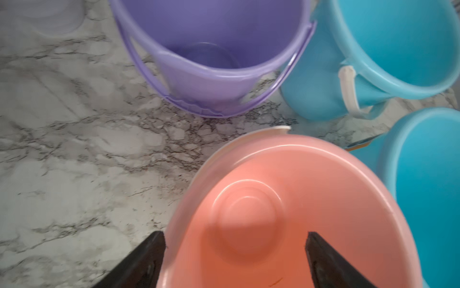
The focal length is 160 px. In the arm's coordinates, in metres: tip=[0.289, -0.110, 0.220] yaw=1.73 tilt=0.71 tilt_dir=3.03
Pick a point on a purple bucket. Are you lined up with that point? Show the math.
Purple bucket: at (214, 44)
Where the gripper would land if it went straight down: (206, 201)
Gap right in the image ≈ 0.006 m
Gap up in the image ≈ 0.292 m
Image right, in the arm's axes = (cos(yaw), sin(yaw)) = (cos(1.73), sin(1.73)) = (-0.159, 0.987)
Image up, in the arm's axes = (-sin(yaw), cos(yaw)) = (-0.987, -0.159)
Move = gap right * image right + gap up * image up = 0.006 * (-0.159, 0.987) + 0.292 * (-0.987, -0.159) = (-0.289, -0.041) m
Target = tip + move = (0.289, -0.110) + (-0.289, -0.041) = (0.000, -0.151) m
Distance to move = sqrt((-0.289)^2 + (-0.041)^2) = 0.292 m
Lined up (within 0.02 m)? 0.292 >= 0.02, so no
